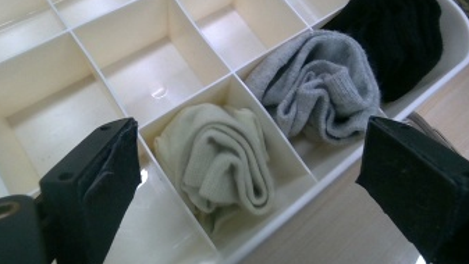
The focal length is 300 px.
Could you figure out which of the black sock seen at 398,25 and the cream sock seen at 221,160 is farther away? Answer: The black sock is further away.
Planning a pinch grasp: is the grey sock seen at 320,91 narrower than the 12 cm finger gap? Answer: Yes.
Tell me the distance between the camera and the grey sock seen at 320,91. Answer: It's 14 cm away.
